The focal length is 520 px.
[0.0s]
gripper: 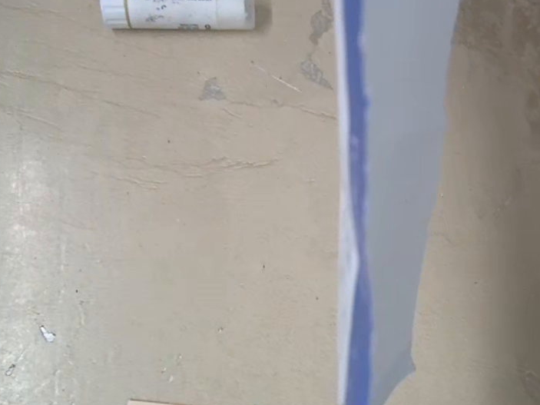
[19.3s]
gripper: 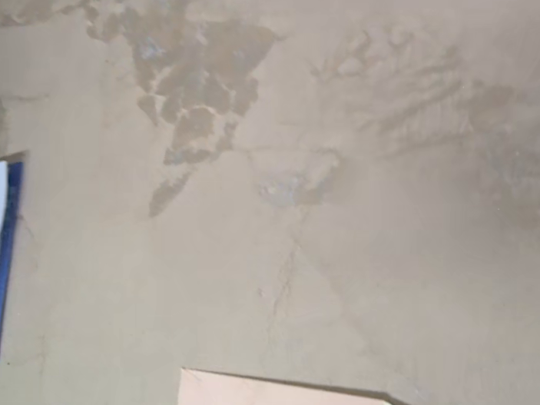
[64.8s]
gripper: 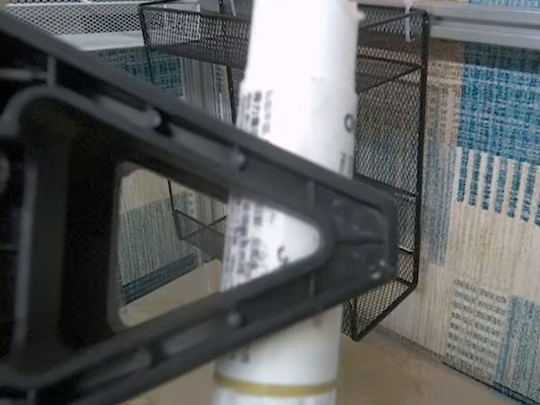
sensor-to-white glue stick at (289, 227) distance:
9.7 centimetres
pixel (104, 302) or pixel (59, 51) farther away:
Pixel (104, 302)
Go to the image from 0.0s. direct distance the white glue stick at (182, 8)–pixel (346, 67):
30.3 centimetres
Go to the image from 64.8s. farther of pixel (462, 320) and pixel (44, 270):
Pixel (462, 320)
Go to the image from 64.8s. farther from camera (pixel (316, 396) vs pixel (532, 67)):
Pixel (532, 67)
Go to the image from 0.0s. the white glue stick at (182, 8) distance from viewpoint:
34.2 centimetres
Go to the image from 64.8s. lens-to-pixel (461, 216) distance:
57.1 centimetres
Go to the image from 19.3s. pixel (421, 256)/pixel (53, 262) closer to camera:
Pixel (421, 256)
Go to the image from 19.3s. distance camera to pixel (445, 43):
22.0 centimetres
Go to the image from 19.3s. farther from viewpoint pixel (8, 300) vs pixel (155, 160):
Pixel (8, 300)
